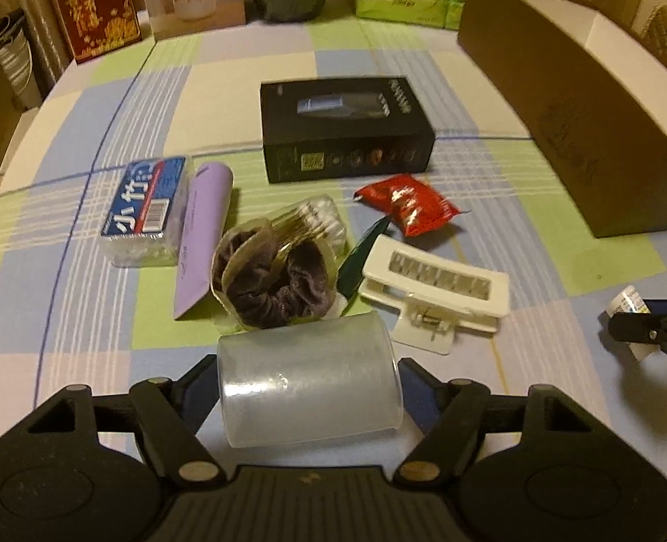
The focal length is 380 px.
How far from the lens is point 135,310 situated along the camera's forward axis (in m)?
0.217

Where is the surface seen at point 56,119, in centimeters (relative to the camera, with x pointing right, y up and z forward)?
(-32.2, 18.0, 33.0)

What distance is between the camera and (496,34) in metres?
0.340

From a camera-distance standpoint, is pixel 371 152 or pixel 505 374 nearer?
pixel 505 374

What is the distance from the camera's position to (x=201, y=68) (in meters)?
0.375

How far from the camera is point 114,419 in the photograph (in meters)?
0.078

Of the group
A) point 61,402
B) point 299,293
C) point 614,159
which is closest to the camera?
point 61,402

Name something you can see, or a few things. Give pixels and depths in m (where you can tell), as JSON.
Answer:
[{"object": "dark scrunchie", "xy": [272, 284], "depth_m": 0.183}, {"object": "frosted clear plastic cup", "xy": [309, 380]}, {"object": "purple tube", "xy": [203, 233], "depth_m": 0.221}, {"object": "blue-labelled pack", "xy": [148, 208], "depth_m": 0.226}, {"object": "bottle", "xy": [626, 301], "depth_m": 0.196}, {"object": "black box", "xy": [345, 127], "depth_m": 0.256}]

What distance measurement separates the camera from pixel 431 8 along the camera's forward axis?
43.3 centimetres

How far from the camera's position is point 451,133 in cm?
32.5

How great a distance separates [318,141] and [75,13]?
1.399 feet

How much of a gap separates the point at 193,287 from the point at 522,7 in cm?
39.9

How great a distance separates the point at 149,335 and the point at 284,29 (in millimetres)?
435

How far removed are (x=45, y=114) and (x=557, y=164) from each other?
578 millimetres

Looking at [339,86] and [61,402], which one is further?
[339,86]

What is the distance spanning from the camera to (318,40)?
41.5 cm

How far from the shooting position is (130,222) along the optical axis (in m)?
0.218

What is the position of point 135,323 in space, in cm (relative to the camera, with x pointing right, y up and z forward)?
(-12.4, -3.3, 21.2)
